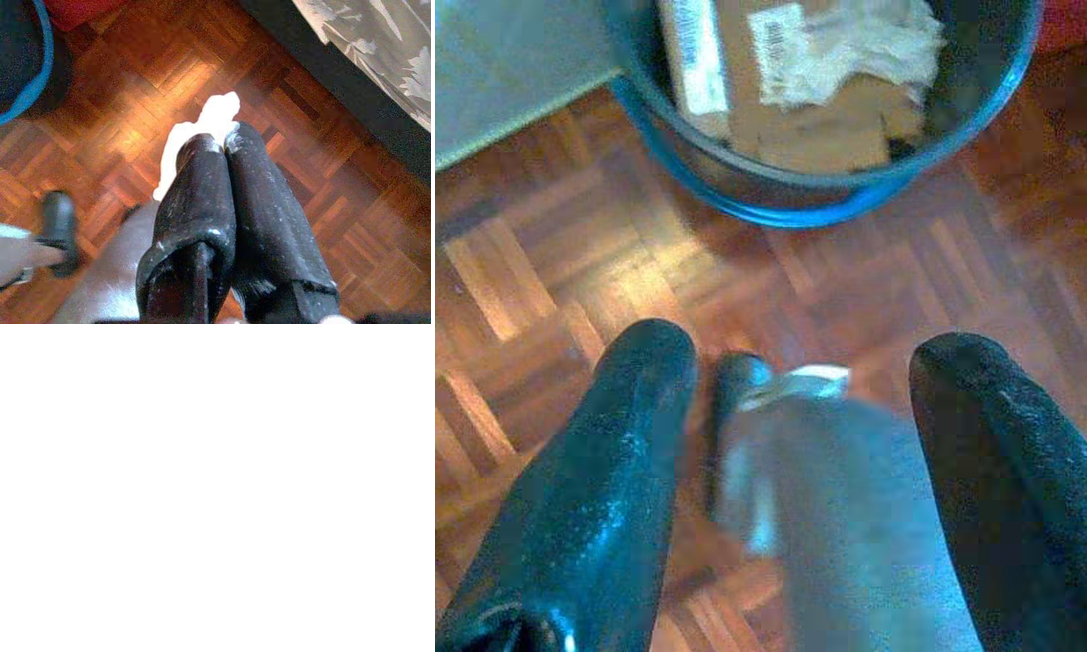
A string stretched from the spot at pixel (210, 52) to the spot at pixel (392, 237) would measure 67.6cm.
The camera depth at the spot at pixel (316, 189) is 68.9cm.
The distance from the camera to the spot at pixel (226, 33) is 63.0cm.
In this image, the depth of the spot at pixel (249, 22) is roughly 63.0cm.
